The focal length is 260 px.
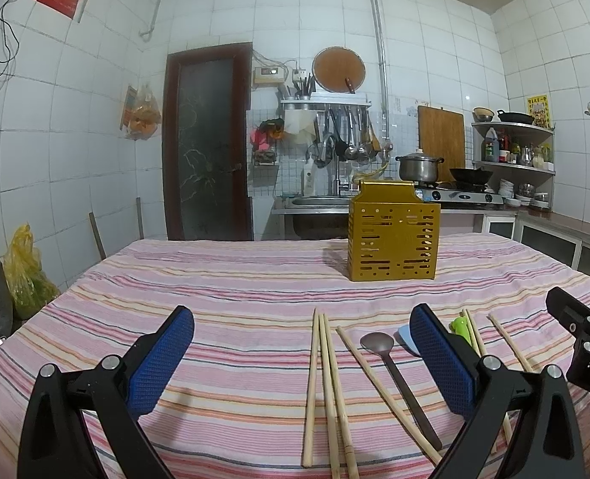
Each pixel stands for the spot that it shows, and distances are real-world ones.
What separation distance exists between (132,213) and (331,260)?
67.00 inches

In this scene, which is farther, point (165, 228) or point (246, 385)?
point (165, 228)

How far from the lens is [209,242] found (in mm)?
631

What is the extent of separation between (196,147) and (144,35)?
3.729ft

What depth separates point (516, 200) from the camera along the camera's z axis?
1.373 metres

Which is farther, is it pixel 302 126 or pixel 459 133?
pixel 459 133

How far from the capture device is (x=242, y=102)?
5.162 feet

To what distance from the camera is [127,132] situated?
1467 millimetres

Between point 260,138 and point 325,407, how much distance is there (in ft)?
5.396

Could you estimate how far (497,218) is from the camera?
123.2cm

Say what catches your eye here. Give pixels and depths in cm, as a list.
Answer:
- striped tablecloth (224, 303): 34.7 cm
- dark metal spoon (390, 371): 21.1 cm
- wooden chopsticks (327, 393): 19.1 cm
- yellow slotted utensil holder (393, 236): 40.2 cm

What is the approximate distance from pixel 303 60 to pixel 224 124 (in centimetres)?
71.0

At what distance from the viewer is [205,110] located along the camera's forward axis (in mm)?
1593

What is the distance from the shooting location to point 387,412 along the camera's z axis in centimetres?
16.5

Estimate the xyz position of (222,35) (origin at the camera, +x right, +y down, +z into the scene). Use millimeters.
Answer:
(-537, -1476, 1419)

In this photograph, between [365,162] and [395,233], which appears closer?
[395,233]

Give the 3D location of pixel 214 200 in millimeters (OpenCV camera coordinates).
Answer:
(-561, -274, 1762)

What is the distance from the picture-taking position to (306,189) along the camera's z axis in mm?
1679
